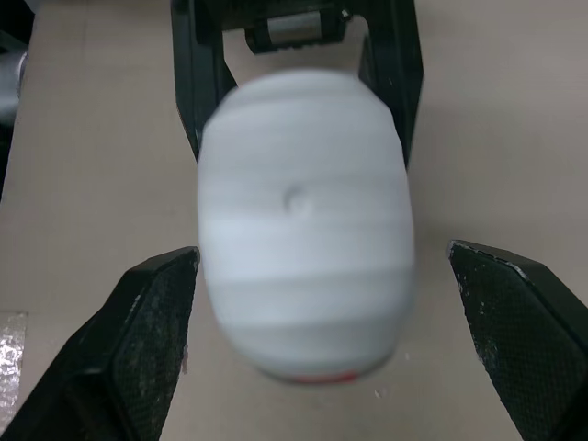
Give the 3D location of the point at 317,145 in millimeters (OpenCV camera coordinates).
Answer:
(4, -16, 75)

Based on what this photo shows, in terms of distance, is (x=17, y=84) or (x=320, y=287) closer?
(x=320, y=287)

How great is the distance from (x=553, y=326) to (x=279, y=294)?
0.05 m

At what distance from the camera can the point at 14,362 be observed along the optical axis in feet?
0.55

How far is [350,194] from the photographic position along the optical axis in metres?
0.07

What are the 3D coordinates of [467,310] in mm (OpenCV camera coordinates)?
(43, 23, 90)

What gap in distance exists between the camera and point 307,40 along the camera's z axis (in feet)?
0.45

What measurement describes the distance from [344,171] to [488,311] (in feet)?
0.15

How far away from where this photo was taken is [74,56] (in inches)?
7.67

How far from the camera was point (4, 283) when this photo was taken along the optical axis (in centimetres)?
17.5

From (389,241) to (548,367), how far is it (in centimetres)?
3.5

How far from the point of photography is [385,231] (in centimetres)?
7.3

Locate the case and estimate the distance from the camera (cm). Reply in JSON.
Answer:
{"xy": [303, 265], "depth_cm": 7.1}

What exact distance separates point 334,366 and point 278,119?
0.173ft

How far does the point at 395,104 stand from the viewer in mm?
103

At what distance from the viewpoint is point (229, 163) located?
78 mm

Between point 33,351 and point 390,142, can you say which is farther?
point 33,351

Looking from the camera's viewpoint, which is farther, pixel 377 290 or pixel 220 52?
pixel 220 52
